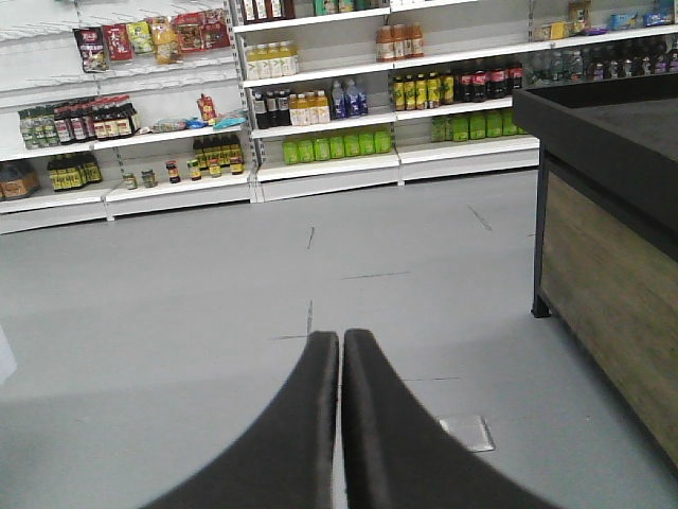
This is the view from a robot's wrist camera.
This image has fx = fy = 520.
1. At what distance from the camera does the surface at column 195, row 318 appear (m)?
2.00 m
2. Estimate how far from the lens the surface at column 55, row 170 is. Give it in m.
3.31 m
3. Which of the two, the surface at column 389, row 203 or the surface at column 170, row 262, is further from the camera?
the surface at column 389, row 203
